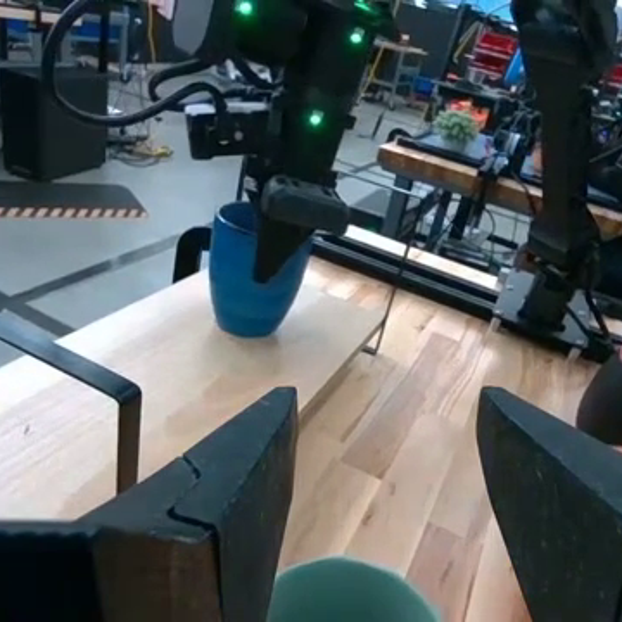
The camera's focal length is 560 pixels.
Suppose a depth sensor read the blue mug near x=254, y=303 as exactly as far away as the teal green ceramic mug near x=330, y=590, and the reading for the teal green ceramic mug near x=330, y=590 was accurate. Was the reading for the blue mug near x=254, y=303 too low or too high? Too low.
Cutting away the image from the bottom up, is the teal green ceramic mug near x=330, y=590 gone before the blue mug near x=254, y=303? Yes.
